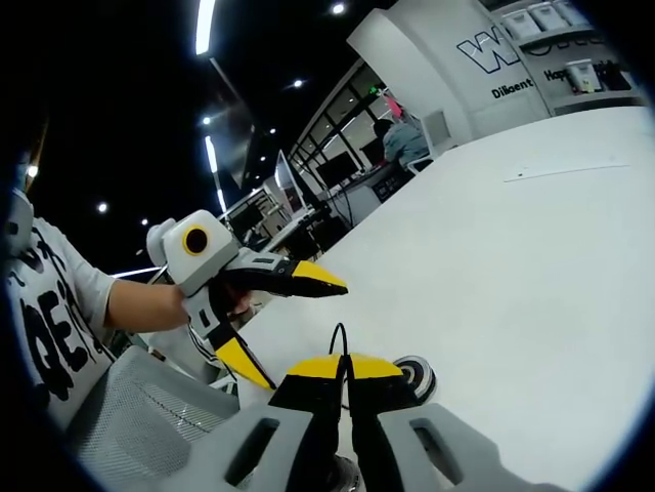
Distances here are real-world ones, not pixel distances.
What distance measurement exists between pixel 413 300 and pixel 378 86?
3.51 meters

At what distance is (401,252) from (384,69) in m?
2.40

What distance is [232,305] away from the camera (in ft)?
0.75

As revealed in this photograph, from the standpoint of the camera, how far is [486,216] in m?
0.27

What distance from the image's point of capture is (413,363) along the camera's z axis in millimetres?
141

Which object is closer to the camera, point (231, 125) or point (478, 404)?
point (478, 404)

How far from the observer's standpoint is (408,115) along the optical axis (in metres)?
1.86

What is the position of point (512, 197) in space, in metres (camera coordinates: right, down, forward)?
(0.278, -0.088, 0.254)

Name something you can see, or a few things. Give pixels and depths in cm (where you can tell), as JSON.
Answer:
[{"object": "black rubber ring", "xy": [337, 337]}, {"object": "small metal wheel", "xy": [415, 378], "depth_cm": 12.9}]

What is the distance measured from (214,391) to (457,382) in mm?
329

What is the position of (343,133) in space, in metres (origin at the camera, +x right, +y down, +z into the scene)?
(0.118, -2.170, 3.561)

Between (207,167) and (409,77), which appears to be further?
(207,167)

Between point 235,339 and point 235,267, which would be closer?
point 235,339

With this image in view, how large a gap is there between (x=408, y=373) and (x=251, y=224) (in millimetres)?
3402

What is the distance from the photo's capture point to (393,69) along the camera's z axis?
1.60 m

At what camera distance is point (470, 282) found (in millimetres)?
196

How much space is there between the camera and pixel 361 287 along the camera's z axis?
0.33 metres

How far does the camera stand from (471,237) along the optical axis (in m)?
0.26
